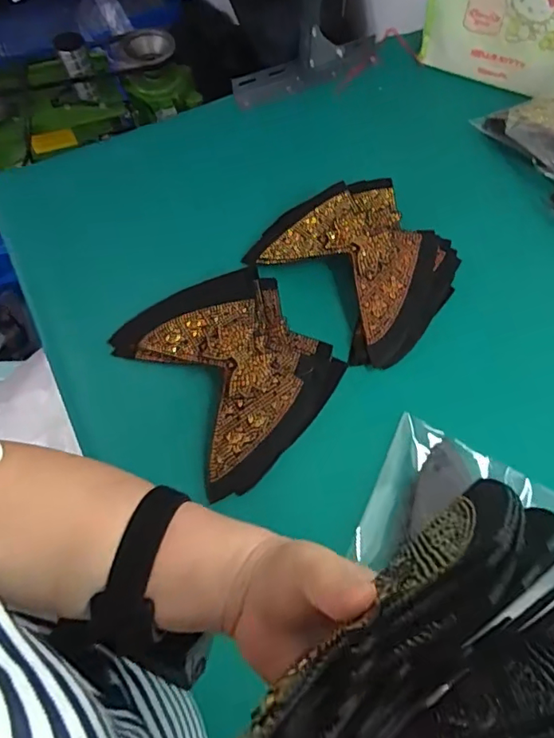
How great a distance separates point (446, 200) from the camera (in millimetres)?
805

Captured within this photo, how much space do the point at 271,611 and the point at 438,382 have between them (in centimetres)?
61.8

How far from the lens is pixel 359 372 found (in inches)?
35.95

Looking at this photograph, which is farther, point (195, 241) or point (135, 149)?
point (195, 241)

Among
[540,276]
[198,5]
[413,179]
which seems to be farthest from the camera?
[198,5]

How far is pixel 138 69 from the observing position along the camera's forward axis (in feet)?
3.442

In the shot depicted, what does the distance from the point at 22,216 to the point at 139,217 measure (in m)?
0.162

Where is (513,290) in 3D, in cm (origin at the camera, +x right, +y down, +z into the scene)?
(36.1, -12.0, 76.2)

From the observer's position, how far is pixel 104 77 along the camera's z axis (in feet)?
3.438

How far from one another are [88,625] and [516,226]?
713 mm

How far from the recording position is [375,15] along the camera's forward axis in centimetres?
118.6

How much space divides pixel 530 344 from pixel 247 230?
1.594ft

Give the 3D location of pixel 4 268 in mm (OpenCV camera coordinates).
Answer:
(-669, -254, 1330)

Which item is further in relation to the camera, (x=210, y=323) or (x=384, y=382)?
(x=384, y=382)

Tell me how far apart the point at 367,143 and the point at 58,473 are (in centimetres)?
70.1

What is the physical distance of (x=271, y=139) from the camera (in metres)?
0.807

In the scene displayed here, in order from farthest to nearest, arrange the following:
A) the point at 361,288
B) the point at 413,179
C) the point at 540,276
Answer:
1. the point at 413,179
2. the point at 540,276
3. the point at 361,288

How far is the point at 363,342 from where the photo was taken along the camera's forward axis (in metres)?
0.589

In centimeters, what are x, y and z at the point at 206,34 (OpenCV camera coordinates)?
(-20.7, -96.6, 141.8)

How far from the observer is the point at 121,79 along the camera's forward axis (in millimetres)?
1056

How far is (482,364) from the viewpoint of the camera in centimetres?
79.9

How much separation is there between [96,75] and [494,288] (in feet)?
2.906

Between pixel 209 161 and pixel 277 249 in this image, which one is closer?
pixel 277 249
